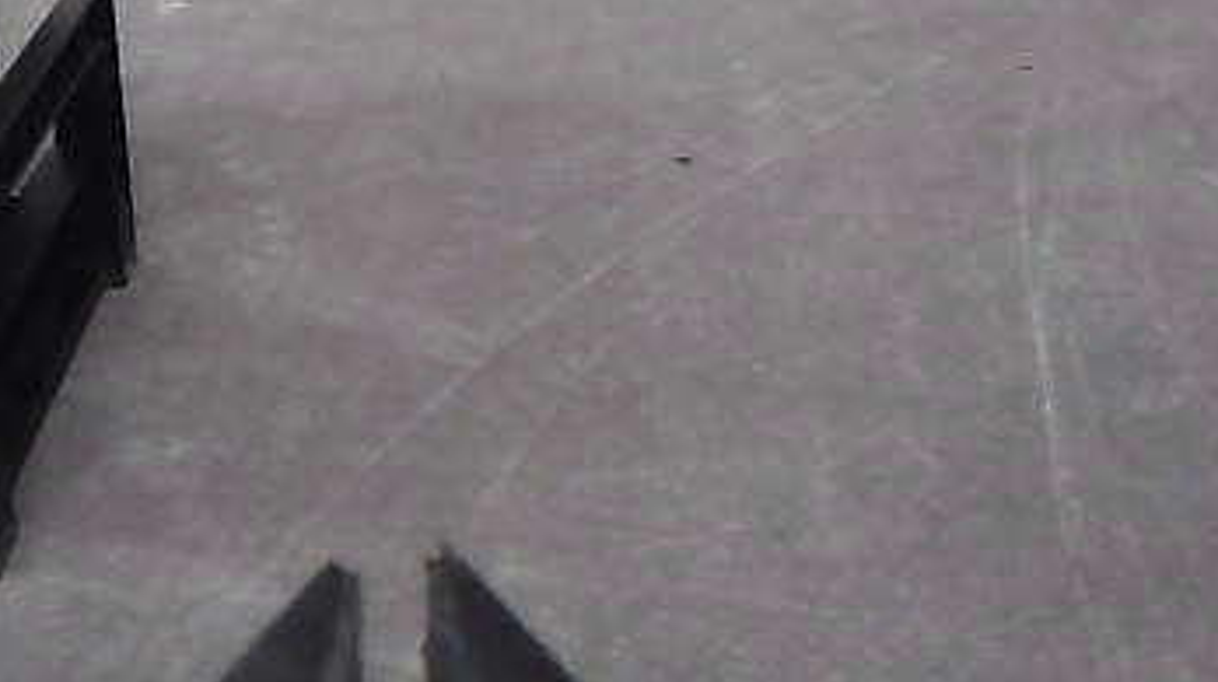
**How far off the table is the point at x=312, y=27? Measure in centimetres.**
0.0

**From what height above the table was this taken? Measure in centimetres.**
21.4

